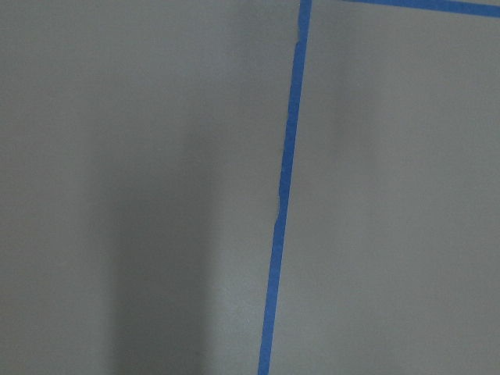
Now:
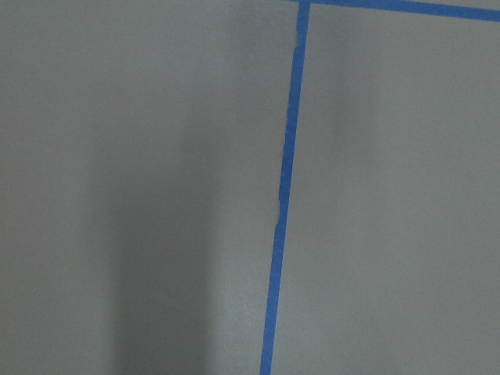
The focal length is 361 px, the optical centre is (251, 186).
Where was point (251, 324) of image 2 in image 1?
[250, 320]
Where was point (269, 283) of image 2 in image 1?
[269, 279]
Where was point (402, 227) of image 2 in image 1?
[403, 224]
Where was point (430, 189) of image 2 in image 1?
[431, 186]
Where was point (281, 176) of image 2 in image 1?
[281, 172]
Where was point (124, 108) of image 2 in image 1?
[124, 102]
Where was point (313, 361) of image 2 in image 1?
[312, 357]
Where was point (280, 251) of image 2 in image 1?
[279, 246]
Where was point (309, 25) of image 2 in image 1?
[311, 19]
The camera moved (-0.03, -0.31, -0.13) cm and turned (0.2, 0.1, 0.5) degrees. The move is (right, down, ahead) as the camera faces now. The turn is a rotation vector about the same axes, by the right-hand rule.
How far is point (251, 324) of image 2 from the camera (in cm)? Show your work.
Match in image 1: (250, 320)
Lens distortion: small
With the camera's turn undone = (250, 320) rotated by (-0.2, -0.1, -0.5) degrees = (251, 321)
Shift in y = 321 - 324 = -3 px, too small to triangulate
Depth by eye ~ 32.8 cm
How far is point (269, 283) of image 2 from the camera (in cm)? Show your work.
Match in image 1: (269, 279)
Lens distortion: small
With the camera's turn undone = (269, 279) rotated by (-0.2, -0.1, -0.5) degrees = (269, 280)
Shift in y = 280 - 283 = -3 px, too small to triangulate
Depth by eye ~ 32.6 cm
